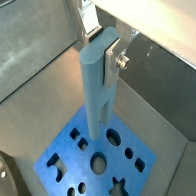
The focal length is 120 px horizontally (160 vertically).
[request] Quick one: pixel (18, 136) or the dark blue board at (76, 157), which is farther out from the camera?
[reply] pixel (18, 136)
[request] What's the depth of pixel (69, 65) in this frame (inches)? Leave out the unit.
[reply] 20.2
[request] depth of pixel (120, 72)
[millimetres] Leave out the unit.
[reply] 478
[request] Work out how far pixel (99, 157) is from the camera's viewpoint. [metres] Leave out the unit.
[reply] 0.354
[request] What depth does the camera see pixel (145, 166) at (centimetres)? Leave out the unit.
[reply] 30.5
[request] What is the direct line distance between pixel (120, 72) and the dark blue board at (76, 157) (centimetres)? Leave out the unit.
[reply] 29.3
